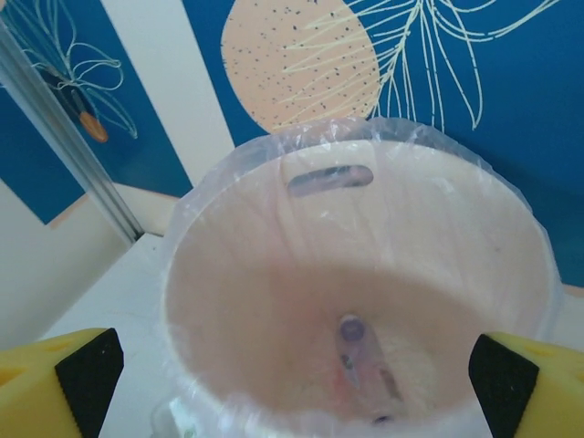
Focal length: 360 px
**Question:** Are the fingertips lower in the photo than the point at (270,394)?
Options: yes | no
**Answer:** no

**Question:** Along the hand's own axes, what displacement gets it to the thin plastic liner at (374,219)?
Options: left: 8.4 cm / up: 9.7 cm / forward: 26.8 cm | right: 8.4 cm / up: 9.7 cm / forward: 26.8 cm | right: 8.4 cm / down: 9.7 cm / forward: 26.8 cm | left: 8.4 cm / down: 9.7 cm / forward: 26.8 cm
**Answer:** right: 8.4 cm / down: 9.7 cm / forward: 26.8 cm

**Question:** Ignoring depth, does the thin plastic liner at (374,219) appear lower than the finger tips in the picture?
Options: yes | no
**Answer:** no

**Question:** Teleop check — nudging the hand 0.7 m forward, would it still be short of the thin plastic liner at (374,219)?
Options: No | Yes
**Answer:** No

